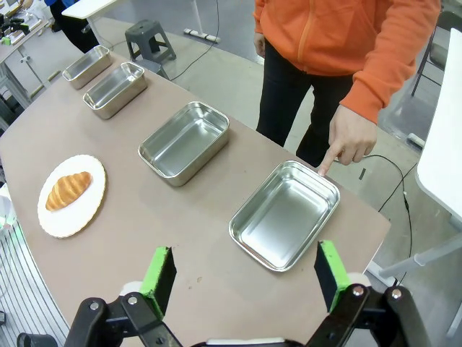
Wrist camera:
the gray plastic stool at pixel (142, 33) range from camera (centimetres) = 174
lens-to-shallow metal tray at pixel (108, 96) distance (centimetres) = 72
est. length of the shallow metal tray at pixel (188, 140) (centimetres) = 19
